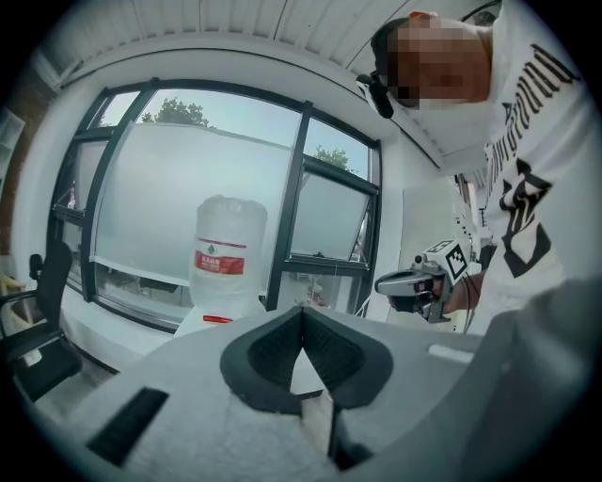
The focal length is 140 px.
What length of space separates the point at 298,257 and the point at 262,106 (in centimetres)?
140.6

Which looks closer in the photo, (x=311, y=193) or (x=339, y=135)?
(x=311, y=193)

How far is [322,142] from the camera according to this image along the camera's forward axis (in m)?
1.248

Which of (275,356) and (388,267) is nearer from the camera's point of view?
(275,356)

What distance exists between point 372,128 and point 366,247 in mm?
1337

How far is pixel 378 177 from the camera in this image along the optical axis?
1347mm

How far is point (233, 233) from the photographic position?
431 millimetres

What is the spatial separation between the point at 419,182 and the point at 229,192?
74.17 inches

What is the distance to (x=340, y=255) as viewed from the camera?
56.80 inches

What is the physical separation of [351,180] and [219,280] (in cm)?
126.8

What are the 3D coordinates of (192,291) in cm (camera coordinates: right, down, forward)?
(-40.3, 20.0, 43.3)

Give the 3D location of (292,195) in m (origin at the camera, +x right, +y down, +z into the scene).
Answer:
(-0.067, -0.310, 1.018)

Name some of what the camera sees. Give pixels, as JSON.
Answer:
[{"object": "water jug", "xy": [229, 249]}]

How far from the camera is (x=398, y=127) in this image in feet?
3.862

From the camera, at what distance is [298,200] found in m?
1.057

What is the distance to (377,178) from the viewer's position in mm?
1356

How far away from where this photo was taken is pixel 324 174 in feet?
3.829

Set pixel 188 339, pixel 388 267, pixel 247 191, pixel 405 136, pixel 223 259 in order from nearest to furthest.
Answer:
pixel 188 339 → pixel 223 259 → pixel 247 191 → pixel 388 267 → pixel 405 136
